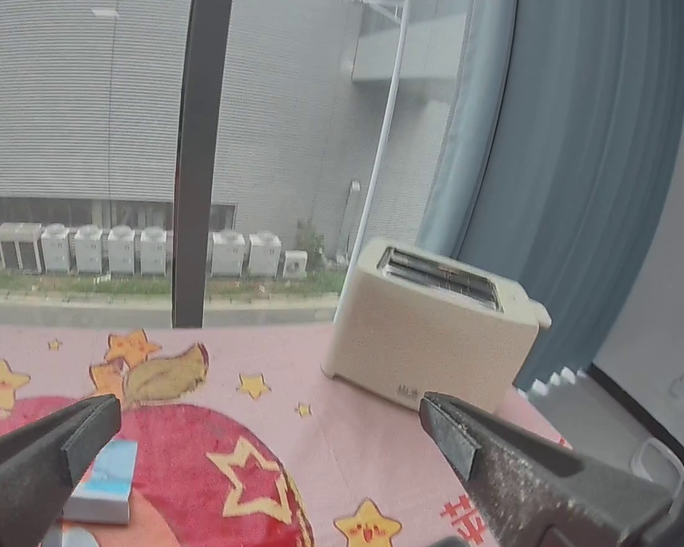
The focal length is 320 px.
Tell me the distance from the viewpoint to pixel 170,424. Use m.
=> around 0.290 metres
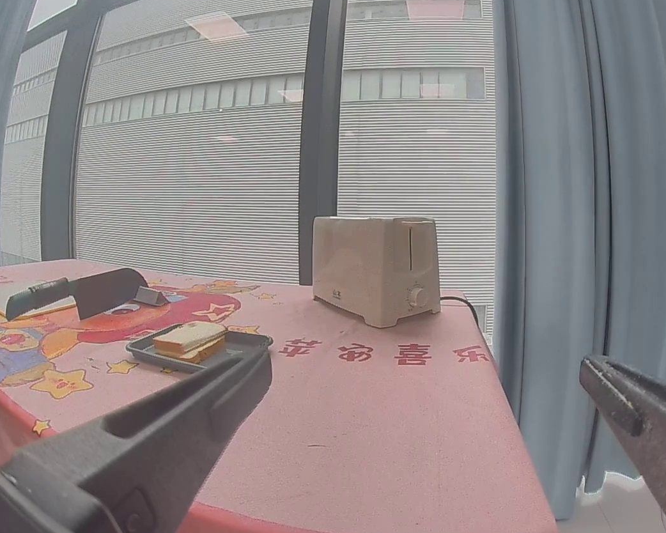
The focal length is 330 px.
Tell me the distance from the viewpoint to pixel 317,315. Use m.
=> around 0.564 metres
